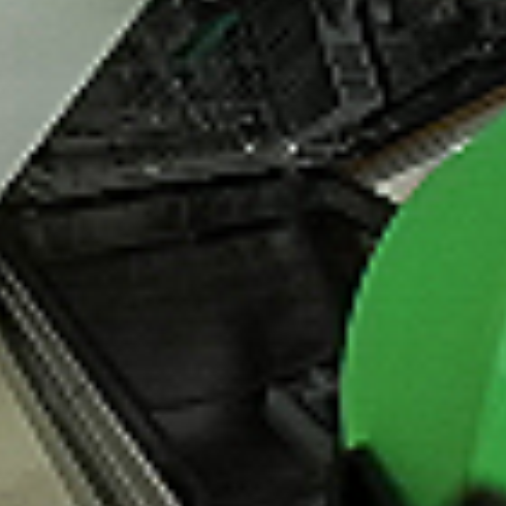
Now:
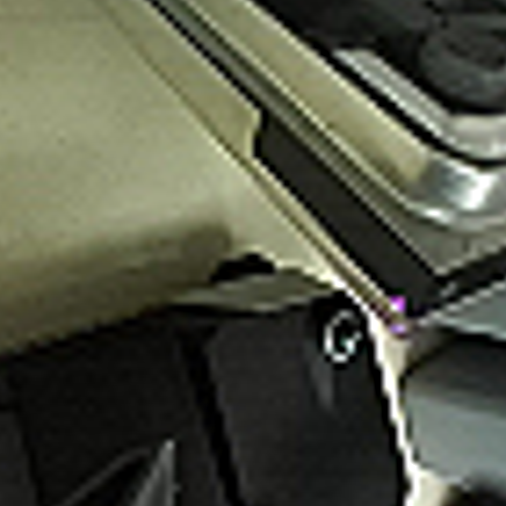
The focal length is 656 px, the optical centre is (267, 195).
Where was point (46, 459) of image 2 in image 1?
out of view
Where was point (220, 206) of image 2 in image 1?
out of view
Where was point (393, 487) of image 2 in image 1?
out of view
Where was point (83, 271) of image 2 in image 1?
out of view
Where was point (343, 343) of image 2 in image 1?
out of view
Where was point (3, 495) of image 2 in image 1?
out of view
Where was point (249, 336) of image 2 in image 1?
out of view
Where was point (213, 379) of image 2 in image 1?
out of view
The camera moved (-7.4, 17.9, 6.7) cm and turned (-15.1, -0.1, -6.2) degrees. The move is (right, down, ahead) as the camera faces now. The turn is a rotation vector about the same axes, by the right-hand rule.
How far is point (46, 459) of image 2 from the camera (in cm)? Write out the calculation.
In image 1: out of view, so can't triangulate
Depth ~ 61.9 cm
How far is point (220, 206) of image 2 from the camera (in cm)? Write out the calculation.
In image 1: out of view, so can't triangulate
Depth ~ 103.6 cm
